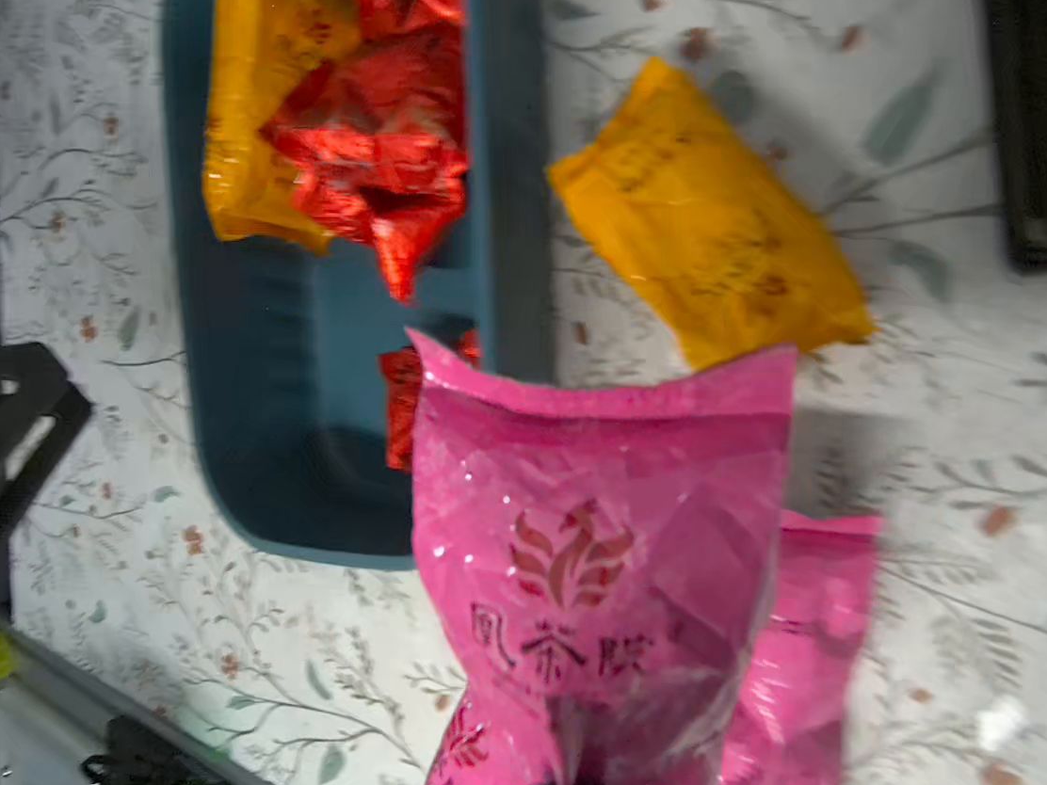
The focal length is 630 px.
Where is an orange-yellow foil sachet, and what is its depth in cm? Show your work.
Position in the image: (679, 201)
Edges: (611, 119), (804, 351)
Apparent size = √((804 - 611)² + (351 - 119)²) = 302 px
Real size ≈ 9.8 cm
Distance from the camera = focal length × real size / apparent size = 630 × 9.8 / 302 = 20.4 cm
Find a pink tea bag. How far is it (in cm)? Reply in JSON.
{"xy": [780, 766], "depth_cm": 20.2}
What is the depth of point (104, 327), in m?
0.445
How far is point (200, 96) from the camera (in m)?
0.279
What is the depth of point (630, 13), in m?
0.248
